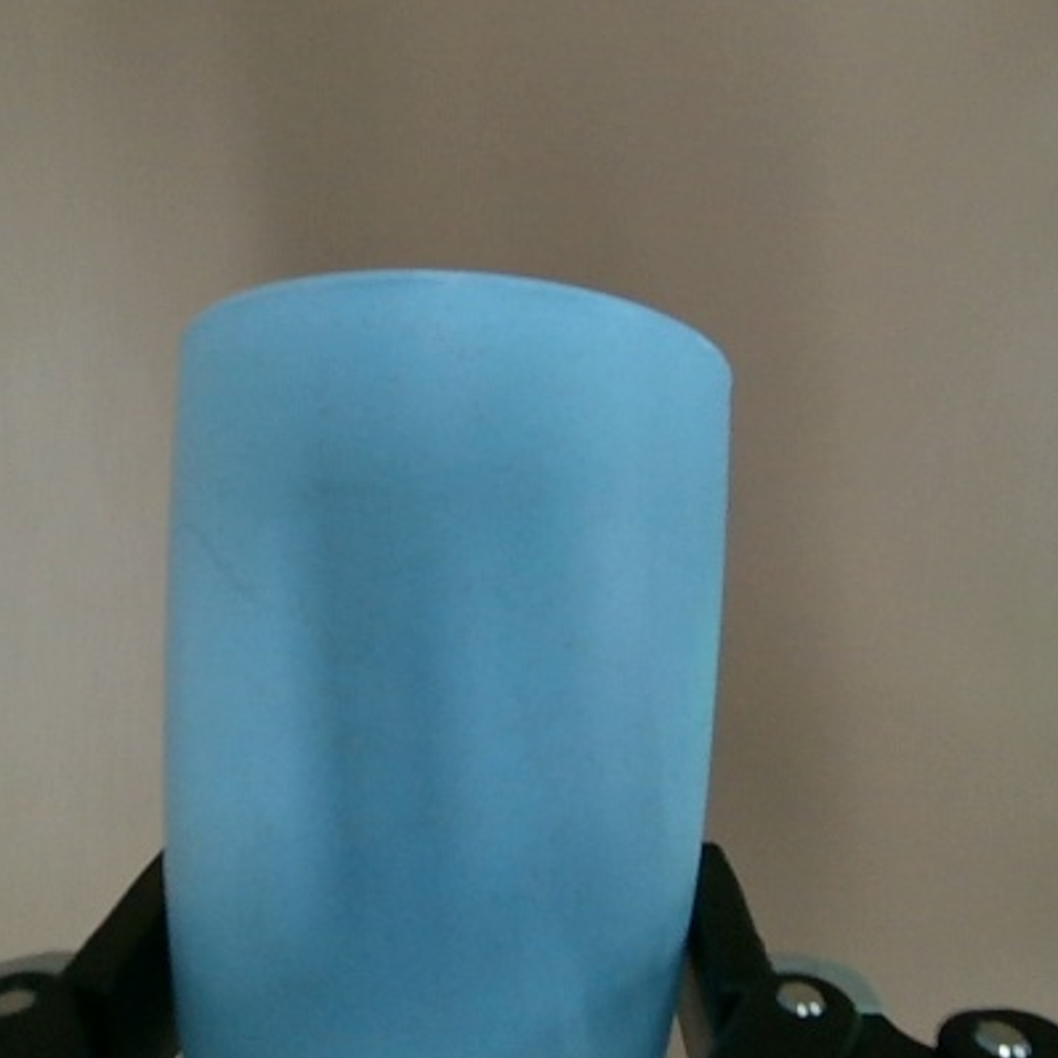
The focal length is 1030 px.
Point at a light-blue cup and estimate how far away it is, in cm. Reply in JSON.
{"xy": [450, 532], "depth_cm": 10.6}
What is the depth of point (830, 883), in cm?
45.9
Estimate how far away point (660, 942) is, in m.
0.121
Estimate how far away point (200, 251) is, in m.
0.377
